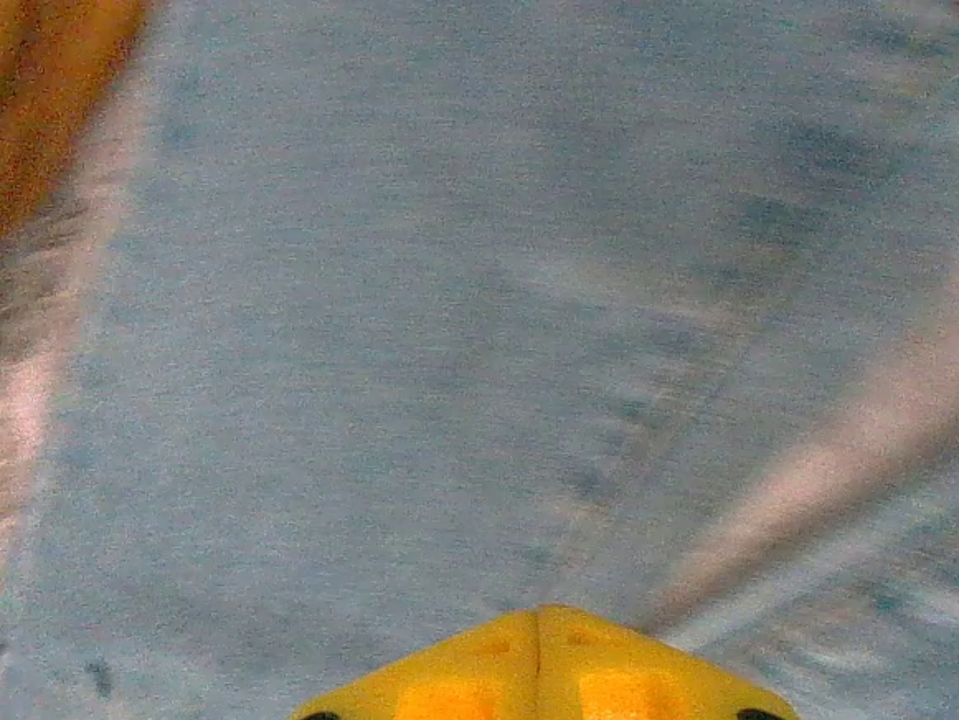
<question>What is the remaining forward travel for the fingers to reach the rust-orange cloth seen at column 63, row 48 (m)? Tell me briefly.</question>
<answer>0.124 meters from the fingertips.</answer>
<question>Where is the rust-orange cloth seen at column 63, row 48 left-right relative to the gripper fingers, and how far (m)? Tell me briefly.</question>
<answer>0.124 meters left, more or less.</answer>
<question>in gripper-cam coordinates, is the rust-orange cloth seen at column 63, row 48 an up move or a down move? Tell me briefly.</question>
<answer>Up in the wrist-cam view.</answer>
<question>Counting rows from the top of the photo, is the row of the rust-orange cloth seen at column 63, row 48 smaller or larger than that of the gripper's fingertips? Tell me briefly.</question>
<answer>The row number is smaller for the rust-orange cloth seen at column 63, row 48.</answer>
